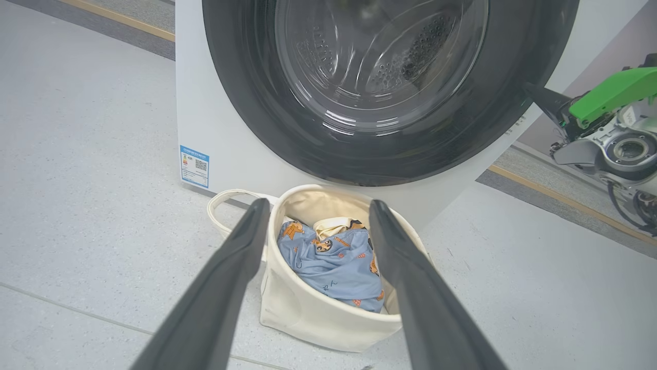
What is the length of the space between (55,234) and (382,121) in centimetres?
66.6

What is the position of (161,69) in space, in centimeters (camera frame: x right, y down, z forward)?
(-66.3, -44.9, 100.1)

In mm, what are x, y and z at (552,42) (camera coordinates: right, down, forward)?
(279, -169, 289)

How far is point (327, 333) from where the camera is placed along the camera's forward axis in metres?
0.436

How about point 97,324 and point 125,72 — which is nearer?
point 97,324

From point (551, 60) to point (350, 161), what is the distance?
0.313 m

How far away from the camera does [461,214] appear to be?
959mm

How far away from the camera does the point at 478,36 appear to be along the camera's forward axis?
331 millimetres

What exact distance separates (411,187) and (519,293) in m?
0.597

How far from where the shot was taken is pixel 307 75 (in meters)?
0.431

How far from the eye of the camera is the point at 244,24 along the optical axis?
1.171 feet

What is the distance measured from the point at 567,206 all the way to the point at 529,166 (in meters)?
0.321

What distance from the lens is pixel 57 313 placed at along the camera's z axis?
1.271 ft

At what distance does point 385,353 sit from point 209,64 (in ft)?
2.113

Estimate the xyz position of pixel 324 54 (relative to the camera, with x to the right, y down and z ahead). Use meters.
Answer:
(-0.002, -0.207, 0.412)

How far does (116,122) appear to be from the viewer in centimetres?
72.3

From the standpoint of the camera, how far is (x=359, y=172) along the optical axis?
46.6cm

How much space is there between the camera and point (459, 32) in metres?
0.338

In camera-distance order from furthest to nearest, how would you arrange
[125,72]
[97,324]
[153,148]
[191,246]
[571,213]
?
[571,213]
[125,72]
[153,148]
[191,246]
[97,324]

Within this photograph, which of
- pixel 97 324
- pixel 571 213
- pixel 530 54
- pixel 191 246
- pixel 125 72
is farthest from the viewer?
pixel 571 213

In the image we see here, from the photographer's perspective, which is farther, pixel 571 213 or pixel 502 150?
pixel 571 213

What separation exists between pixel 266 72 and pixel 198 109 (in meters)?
0.161

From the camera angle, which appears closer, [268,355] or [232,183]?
[268,355]
